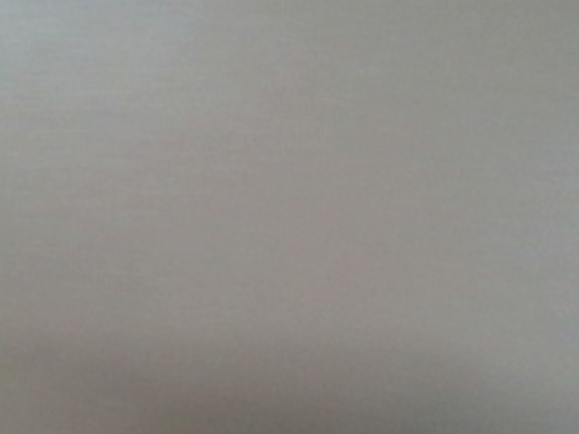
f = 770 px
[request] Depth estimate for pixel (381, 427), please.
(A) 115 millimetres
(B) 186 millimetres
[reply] B
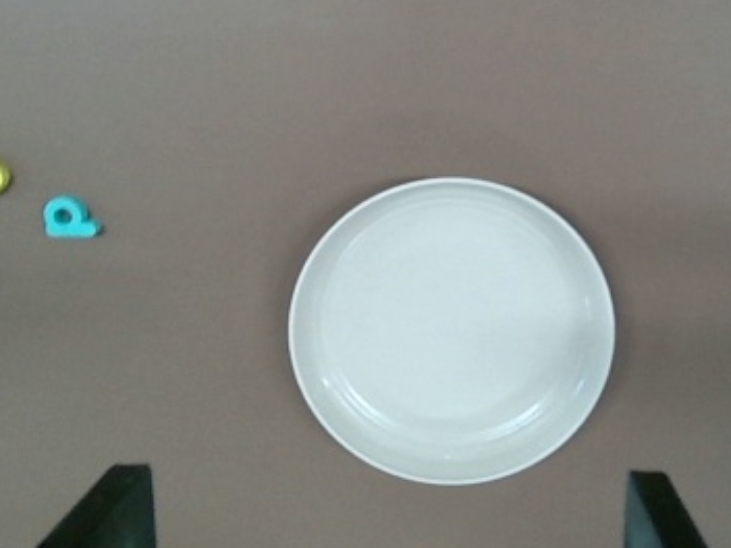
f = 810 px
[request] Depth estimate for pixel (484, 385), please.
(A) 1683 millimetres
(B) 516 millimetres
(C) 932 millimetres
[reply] B
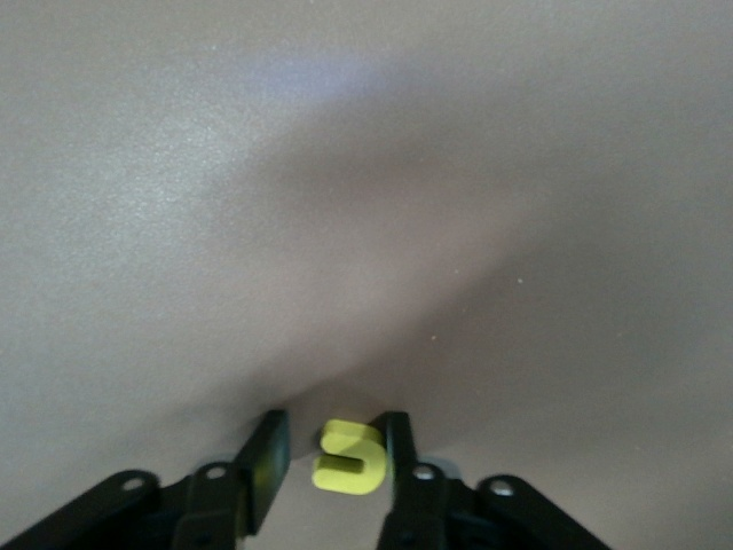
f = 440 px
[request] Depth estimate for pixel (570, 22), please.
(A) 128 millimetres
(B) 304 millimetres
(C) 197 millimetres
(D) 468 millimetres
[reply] A
